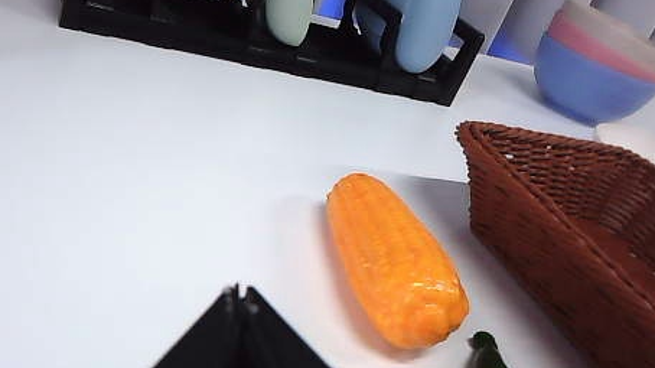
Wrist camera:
> Before the grasp: does the corn at 404,280 fit within a 20 millimeters grip aperture?
no
> Check which of the basket at 612,273 and the blue bowl at 586,90 is farther from the camera.
The blue bowl.
> I'd like to know the width of the blue bowl at 586,90. Measure in mm.
About 71 millimeters.
